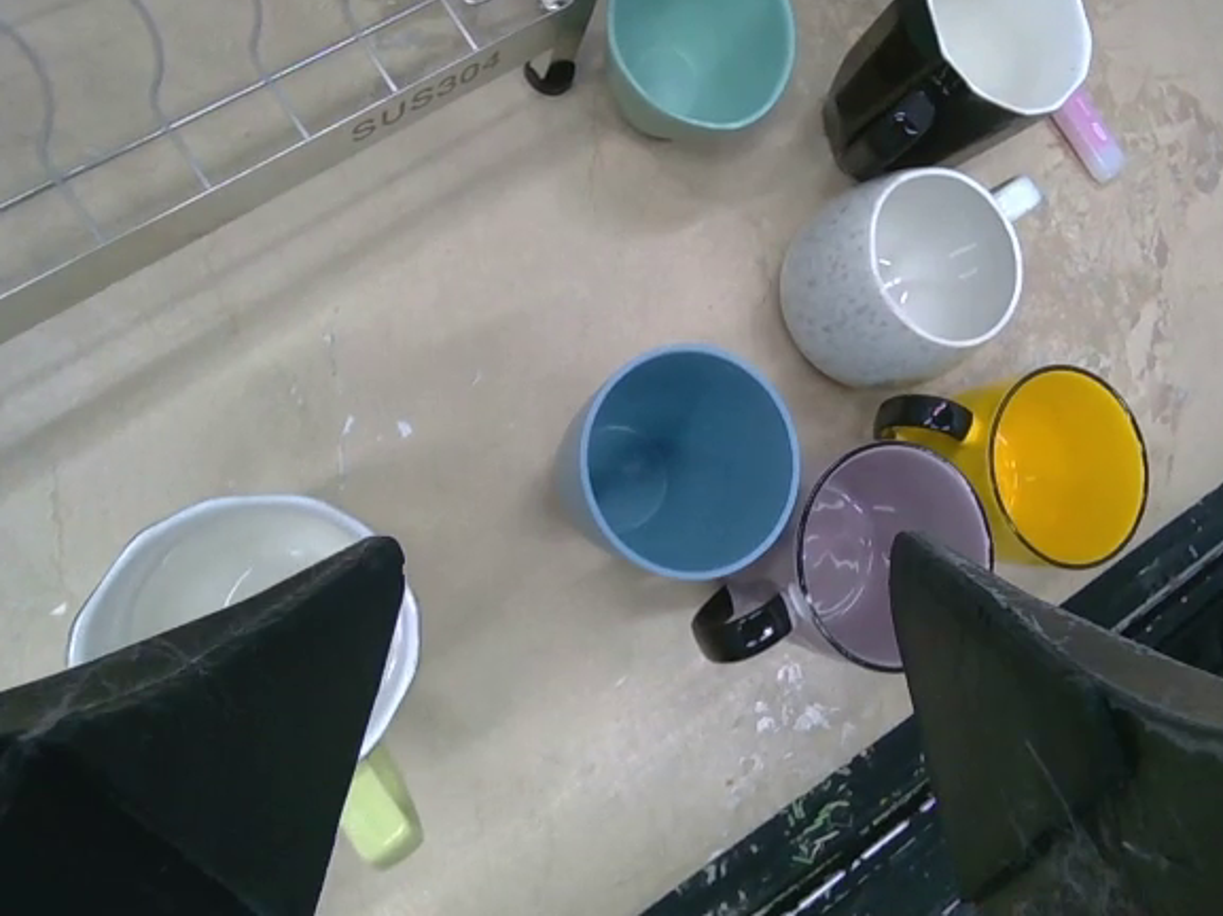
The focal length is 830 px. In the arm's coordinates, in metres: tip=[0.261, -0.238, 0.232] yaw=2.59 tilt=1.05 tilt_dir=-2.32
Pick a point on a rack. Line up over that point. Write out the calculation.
Rack: pixel (204, 51)
Spot straight below the gripper: (497, 563)
Offset right in the image ≈ -0.130 m
Offset up in the image ≈ 0.207 m
Image right, in the arm's axes = (cos(yaw), sin(yaw)) = (cos(2.59), sin(2.59)) = (-0.852, 0.524)
Image up, in the arm's axes = (-sin(yaw), cos(yaw)) = (-0.524, -0.852)
Move = offset right × image right + offset up × image up = -0.130 × (-0.852, 0.524) + 0.207 × (-0.524, -0.852) = (0.002, -0.244) m
New position = tip + move = (0.261, -0.238) + (0.002, -0.244) = (0.263, -0.482) m
Distance to move = √(0.002² + (-0.244)²) = 0.244 m
Already lined up (within 0.02 m)? 0.244 ≥ 0.02, so no
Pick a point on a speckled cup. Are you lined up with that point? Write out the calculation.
Speckled cup: pixel (916, 227)
Spot straight below the gripper: (497, 563)
Offset right in the image ≈ 0.182 m
Offset up in the image ≈ 0.156 m
Image right, in the arm's axes = (cos(yaw), sin(yaw)) = (cos(2.59), sin(2.59)) = (-0.852, 0.524)
Image up, in the arm's axes = (-sin(yaw), cos(yaw)) = (-0.524, -0.852)
Move = offset right × image right + offset up × image up = 0.182 × (-0.852, 0.524) + 0.156 × (-0.524, -0.852) = (-0.237, -0.038) m
New position = tip + move = (0.261, -0.238) + (-0.237, -0.038) = (0.024, -0.276) m
Distance to move = √((-0.237)² + (-0.038)²) = 0.240 m
Lined up (within 0.02 m)? 0.240 ≥ 0.02, so no
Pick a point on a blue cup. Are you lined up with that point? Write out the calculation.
Blue cup: pixel (681, 459)
Spot straight below the gripper: (497, 563)
Offset right in the image ≈ 0.075 m
Offset up in the image ≈ 0.045 m
Image right, in the arm's axes = (cos(yaw), sin(yaw)) = (cos(2.59), sin(2.59)) = (-0.852, 0.524)
Image up, in the arm's axes = (-sin(yaw), cos(yaw)) = (-0.524, -0.852)
Move = offset right × image right + offset up × image up = 0.075 × (-0.852, 0.524) + 0.045 × (-0.524, -0.852) = (-0.087, 0.001) m
New position = tip + move = (0.261, -0.238) + (-0.087, 0.001) = (0.174, -0.237) m
Distance to move = √((-0.087)² + 0.001²) = 0.087 m
Lined up (within 0.02 m)? 0.087 ≥ 0.02, so no
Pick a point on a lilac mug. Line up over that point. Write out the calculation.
Lilac mug: pixel (859, 497)
Spot straight below the gripper: (497, 563)
Offset right in the image ≈ 0.156 m
Offset up in the image ≈ 0.029 m
Image right, in the arm's axes = (cos(yaw), sin(yaw)) = (cos(2.59), sin(2.59)) = (-0.852, 0.524)
Image up, in the arm's axes = (-sin(yaw), cos(yaw)) = (-0.524, -0.852)
Move = offset right × image right + offset up × image up = 0.156 × (-0.852, 0.524) + 0.029 × (-0.524, -0.852) = (-0.148, 0.057) m
New position = tip + move = (0.261, -0.238) + (-0.148, 0.057) = (0.113, -0.181) m
Distance to move = √((-0.148)² + 0.057²) = 0.159 m
Already lined up (within 0.02 m)? 0.159 ≥ 0.02, so no
